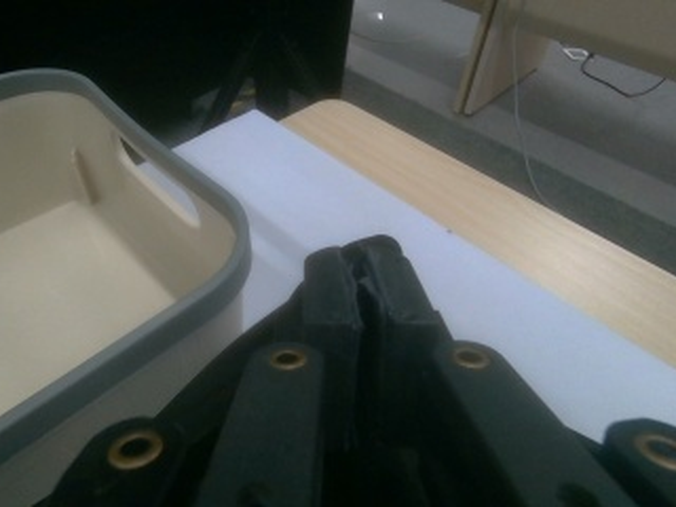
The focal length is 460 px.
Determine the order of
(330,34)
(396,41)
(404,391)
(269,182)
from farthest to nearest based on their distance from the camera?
(396,41) → (330,34) → (269,182) → (404,391)

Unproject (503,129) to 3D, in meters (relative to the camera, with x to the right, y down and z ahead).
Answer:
(0.574, -0.430, 1.627)

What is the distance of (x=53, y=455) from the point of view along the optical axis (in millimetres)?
146

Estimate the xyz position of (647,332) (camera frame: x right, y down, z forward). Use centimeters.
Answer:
(19.1, 4.9, 29.4)

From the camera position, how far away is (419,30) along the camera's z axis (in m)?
2.112

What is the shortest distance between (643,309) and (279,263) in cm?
23.6

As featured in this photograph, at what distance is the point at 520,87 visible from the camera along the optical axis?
183.2 centimetres

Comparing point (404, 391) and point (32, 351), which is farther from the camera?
point (32, 351)

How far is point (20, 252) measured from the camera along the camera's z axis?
26.3 centimetres

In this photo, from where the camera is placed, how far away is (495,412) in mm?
59

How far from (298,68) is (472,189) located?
108.8 centimetres

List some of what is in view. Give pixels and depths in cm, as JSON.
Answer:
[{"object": "tub", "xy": [224, 227], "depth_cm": 19.0}]

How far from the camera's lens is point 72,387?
0.129 metres

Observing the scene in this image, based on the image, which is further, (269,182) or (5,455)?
(269,182)

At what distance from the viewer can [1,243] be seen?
0.266m

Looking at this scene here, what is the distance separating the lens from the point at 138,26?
40.66 inches

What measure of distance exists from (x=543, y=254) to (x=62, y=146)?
32.4 cm

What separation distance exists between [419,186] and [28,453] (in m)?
0.307
